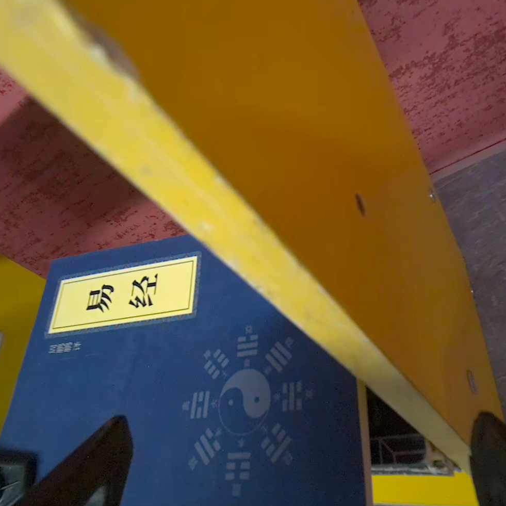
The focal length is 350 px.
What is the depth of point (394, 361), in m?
0.085
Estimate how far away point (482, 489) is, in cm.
8.6
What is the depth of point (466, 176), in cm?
42.8
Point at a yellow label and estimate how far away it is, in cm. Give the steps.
Pixel: (148, 291)
Edges: (118, 269), (127, 322)
Size in pixels = √((127 − 118)² + (322 − 269)²) = 54 px
Actual size ≈ 3.1 cm
Distance = focal length × actual size ÷ size in pixels = 350 × 3.1 ÷ 54 = 20.1 cm
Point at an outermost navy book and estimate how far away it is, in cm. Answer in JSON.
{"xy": [158, 343], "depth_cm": 17.2}
